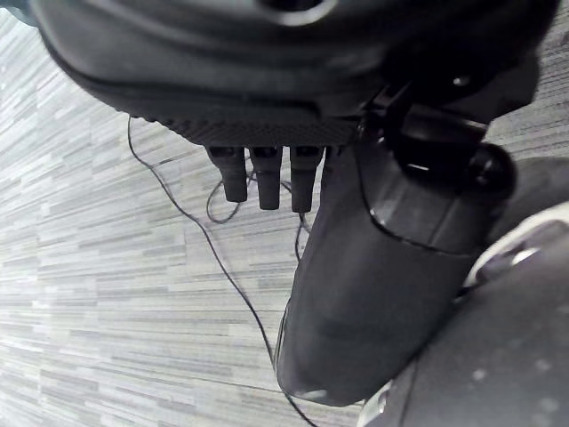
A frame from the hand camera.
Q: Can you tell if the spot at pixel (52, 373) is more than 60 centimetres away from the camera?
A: yes
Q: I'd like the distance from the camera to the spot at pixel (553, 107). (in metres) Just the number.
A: 0.412
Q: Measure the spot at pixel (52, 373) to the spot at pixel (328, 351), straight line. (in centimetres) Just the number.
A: 165.5
